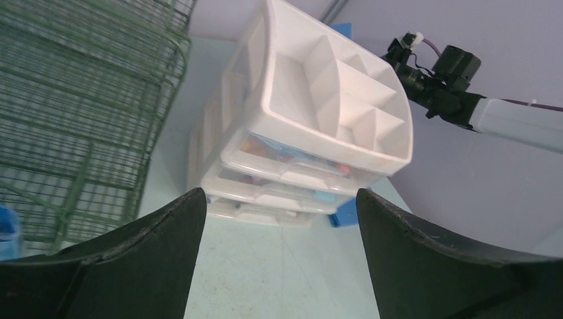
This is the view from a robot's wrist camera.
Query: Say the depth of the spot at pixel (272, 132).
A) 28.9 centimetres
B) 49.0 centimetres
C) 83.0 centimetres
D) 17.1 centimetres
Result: A
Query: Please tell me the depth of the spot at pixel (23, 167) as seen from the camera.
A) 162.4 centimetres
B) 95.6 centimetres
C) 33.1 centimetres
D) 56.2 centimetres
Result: C
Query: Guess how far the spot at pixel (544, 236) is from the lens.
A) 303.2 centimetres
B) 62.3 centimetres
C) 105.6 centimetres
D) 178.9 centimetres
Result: B
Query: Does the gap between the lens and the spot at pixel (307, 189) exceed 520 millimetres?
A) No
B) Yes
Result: A
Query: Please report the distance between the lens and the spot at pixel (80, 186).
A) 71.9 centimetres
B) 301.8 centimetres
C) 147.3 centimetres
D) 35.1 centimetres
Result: D
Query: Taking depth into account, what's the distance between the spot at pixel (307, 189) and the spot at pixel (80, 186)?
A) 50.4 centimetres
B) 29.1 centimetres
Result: B
